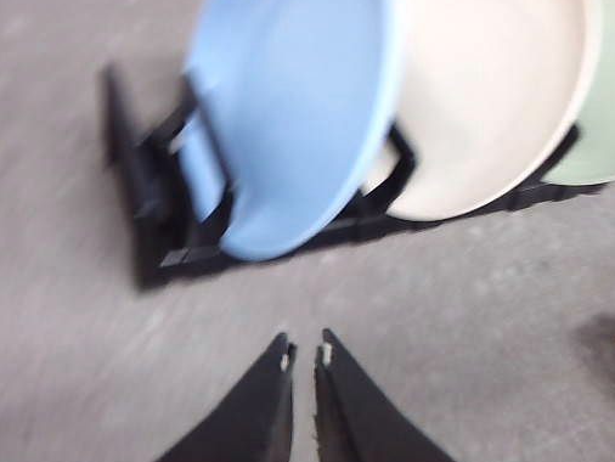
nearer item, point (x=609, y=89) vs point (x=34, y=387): point (x=34, y=387)
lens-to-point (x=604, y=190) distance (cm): 50.4
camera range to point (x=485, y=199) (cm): 34.7
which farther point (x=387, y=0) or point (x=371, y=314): point (x=371, y=314)
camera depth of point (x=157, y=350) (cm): 32.5
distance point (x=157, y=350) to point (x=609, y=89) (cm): 39.8
